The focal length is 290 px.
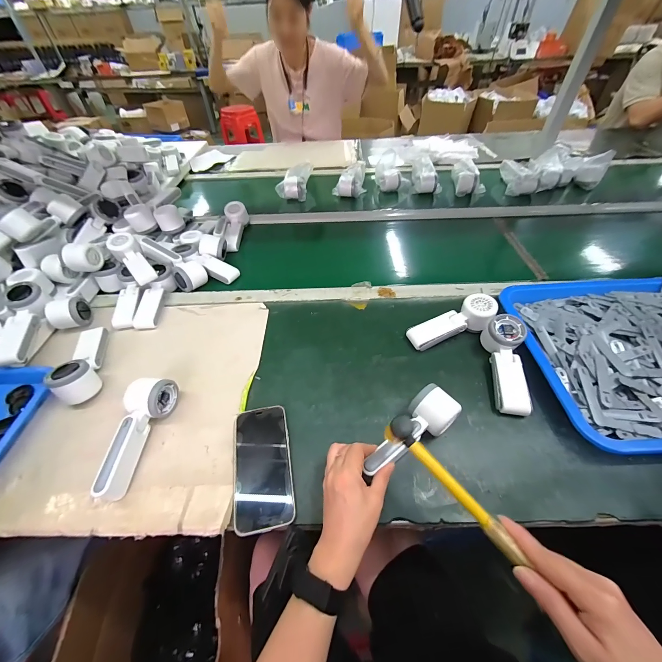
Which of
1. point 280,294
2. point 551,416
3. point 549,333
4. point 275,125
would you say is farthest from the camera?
point 275,125

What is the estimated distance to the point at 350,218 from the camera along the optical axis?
37.44 inches

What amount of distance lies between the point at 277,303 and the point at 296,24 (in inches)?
46.00

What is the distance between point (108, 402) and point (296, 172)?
847 mm

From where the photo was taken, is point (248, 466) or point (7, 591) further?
point (7, 591)

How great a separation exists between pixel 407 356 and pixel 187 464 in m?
0.387

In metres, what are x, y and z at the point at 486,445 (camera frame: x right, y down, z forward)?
(0.225, 0.166, 0.423)

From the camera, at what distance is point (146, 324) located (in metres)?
0.590

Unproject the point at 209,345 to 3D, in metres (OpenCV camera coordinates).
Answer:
(-0.234, 0.028, 0.561)

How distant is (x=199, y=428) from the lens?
0.454 metres

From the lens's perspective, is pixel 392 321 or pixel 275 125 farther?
pixel 275 125

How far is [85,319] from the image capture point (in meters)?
0.595

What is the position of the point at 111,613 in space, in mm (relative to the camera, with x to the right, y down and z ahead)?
(-489, 631, 649)

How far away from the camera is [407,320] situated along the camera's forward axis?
1.874 ft

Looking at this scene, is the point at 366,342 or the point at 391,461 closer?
the point at 391,461

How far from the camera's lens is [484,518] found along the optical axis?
28.3 centimetres

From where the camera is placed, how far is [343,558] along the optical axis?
0.295 meters

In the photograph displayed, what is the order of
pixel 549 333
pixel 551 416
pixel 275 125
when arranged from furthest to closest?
pixel 275 125
pixel 549 333
pixel 551 416

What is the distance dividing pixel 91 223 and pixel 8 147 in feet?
1.175

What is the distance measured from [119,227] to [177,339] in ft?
1.389

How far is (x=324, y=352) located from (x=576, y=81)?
1172 millimetres

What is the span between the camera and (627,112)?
1386 mm

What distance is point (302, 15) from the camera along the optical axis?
1065mm
